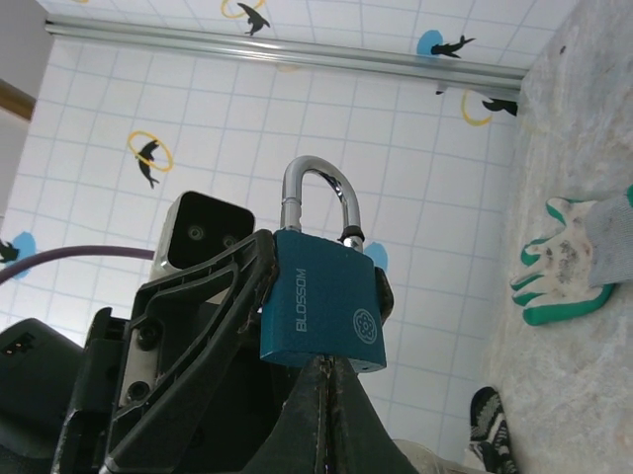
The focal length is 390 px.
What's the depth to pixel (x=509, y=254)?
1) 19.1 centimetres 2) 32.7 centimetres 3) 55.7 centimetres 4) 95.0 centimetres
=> 3)
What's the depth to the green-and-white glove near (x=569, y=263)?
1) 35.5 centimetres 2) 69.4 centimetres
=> 1)
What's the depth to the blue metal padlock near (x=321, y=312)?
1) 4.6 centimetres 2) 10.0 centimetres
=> 2)
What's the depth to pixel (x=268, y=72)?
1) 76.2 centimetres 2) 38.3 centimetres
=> 1)
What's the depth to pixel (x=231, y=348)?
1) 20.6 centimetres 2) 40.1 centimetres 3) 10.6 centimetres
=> 3)
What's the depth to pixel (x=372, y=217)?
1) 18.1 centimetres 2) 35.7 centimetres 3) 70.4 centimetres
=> 3)
